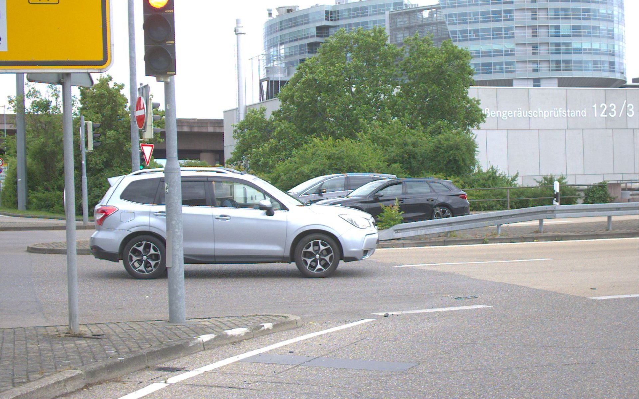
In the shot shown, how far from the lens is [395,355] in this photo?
990 centimetres

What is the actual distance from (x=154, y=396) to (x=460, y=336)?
13.3ft

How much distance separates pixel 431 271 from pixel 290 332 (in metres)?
7.59

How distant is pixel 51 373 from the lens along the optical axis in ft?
27.0

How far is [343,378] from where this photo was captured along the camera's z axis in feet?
28.2

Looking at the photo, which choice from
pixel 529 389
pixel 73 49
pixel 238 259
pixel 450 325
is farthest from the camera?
pixel 238 259

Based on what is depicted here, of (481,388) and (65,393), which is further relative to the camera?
(481,388)

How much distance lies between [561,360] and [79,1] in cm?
524

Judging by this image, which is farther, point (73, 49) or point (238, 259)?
point (238, 259)

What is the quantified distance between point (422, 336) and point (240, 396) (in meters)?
3.52

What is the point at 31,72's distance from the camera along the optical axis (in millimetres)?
10139

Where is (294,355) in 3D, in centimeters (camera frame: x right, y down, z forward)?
(-20, 136, 975)

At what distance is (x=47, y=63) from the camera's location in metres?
10.1

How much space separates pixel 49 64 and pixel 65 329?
8.74 ft

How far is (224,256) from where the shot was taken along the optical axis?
57.3ft

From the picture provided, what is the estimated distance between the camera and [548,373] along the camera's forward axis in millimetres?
8843

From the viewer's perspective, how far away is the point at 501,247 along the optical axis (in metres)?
24.3

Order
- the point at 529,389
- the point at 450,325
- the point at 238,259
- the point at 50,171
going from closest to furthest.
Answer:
the point at 529,389 < the point at 450,325 < the point at 238,259 < the point at 50,171

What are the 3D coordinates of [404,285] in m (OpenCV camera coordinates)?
(1.25, 1.28, 16.30)

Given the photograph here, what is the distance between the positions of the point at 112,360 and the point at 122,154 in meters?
49.7

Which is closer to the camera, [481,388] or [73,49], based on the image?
[481,388]

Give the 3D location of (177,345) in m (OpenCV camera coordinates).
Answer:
(-1.17, 1.25, 9.53)

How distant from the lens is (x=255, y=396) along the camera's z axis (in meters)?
7.87
